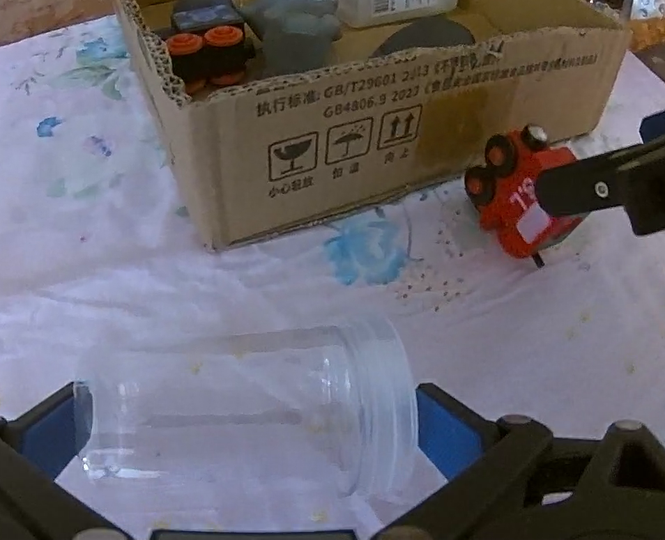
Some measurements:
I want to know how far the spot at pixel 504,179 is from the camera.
roughly 20.8 cm
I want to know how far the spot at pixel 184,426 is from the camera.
roughly 13.1 cm
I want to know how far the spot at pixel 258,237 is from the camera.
roughly 21.6 cm
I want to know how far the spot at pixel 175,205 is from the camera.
roughly 22.7 cm
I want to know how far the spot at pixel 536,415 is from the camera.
roughly 18.2 cm
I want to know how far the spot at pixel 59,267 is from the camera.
roughly 19.9 cm
